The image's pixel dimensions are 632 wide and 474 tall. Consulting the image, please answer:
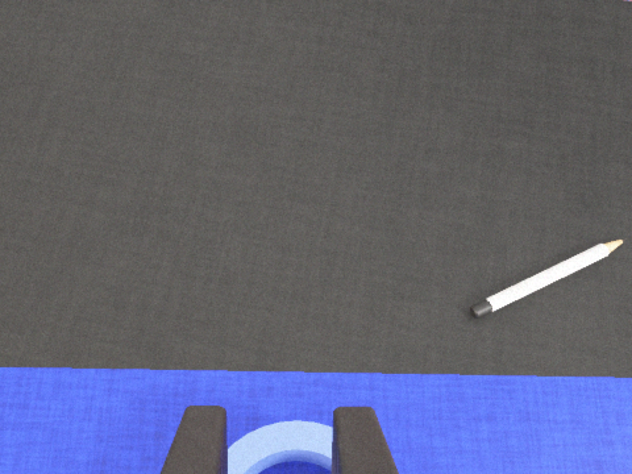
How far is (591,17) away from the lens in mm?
556

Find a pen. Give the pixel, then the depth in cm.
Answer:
(543,278), 45.5 cm

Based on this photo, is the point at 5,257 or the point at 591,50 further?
the point at 591,50

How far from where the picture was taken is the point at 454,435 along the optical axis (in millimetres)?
421

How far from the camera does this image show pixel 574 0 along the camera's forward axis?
562mm

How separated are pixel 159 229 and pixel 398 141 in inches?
7.02

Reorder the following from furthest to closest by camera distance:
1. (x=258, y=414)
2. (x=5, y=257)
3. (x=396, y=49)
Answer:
1. (x=396, y=49)
2. (x=5, y=257)
3. (x=258, y=414)

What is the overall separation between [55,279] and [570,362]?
1.082 ft

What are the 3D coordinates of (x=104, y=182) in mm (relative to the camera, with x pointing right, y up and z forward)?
(-147, 38, 482)

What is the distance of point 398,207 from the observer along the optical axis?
1.582ft

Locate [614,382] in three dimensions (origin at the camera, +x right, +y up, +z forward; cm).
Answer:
(18.0, -8.8, 43.8)

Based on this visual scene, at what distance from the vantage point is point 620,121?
0.517m

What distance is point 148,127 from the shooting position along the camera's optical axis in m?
0.502

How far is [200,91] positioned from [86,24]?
0.112m

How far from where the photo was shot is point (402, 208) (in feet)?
1.581

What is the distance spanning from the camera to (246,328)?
17.43 inches

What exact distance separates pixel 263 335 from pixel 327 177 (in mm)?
121
